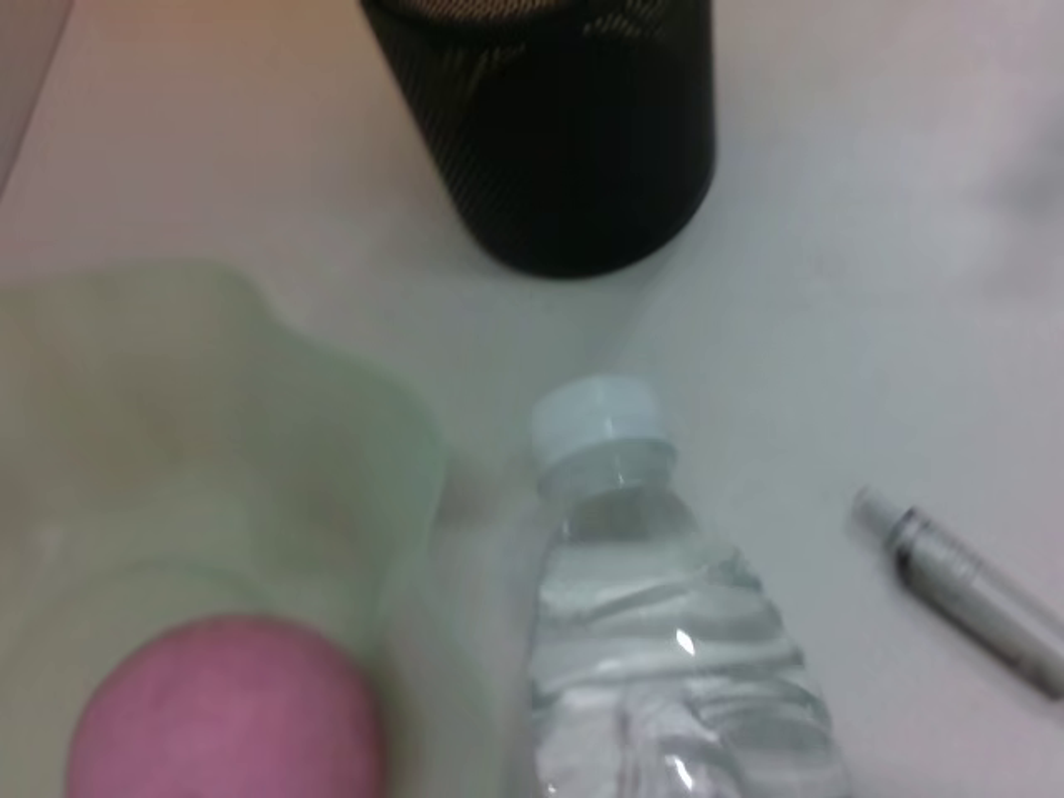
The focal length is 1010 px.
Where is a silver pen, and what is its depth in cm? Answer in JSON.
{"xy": [971, 589], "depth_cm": 23.1}
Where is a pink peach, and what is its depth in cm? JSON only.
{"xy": [223, 714], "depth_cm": 20.8}
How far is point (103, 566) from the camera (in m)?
0.286
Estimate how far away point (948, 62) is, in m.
0.288
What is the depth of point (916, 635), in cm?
23.6
